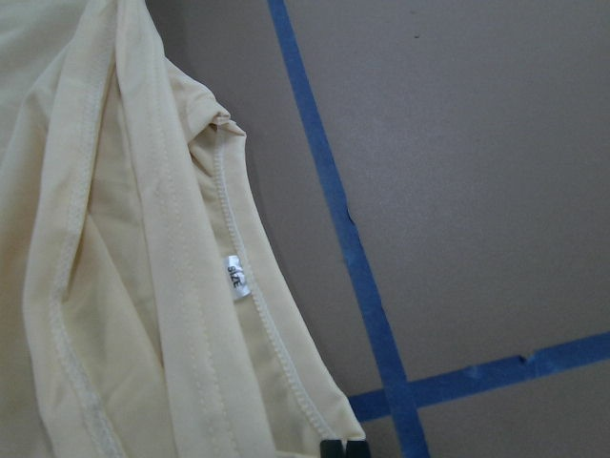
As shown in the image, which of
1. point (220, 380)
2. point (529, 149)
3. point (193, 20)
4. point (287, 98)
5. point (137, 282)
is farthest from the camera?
point (193, 20)

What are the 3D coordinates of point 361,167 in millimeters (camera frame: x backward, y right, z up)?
(-220, 28, 30)

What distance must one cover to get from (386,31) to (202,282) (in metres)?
0.18

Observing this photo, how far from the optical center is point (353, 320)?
0.19 metres

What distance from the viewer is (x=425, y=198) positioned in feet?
0.69

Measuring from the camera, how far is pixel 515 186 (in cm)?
21.2

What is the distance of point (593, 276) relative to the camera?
7.49 inches

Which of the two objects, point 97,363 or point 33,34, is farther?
point 33,34

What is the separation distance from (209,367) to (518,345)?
12.4cm

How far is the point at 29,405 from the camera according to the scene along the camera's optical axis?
0.587ft

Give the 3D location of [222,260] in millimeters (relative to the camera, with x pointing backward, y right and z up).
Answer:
(-200, -38, -15)

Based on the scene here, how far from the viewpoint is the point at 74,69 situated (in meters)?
0.23

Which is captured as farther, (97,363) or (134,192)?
(134,192)

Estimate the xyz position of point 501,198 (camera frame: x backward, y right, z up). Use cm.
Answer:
(-20.9, 9.3, 1.4)

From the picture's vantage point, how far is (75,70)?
0.757 ft

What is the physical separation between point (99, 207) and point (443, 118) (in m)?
0.18

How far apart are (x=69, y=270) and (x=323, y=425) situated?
0.13m

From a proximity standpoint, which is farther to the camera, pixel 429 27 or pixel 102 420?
pixel 429 27

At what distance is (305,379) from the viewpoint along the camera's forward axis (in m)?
0.17

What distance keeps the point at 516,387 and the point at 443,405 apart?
0.097 ft

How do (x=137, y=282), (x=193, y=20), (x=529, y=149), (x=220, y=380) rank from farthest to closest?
(x=193, y=20) → (x=529, y=149) → (x=137, y=282) → (x=220, y=380)

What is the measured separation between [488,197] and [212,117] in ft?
0.47

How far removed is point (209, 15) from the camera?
275 mm
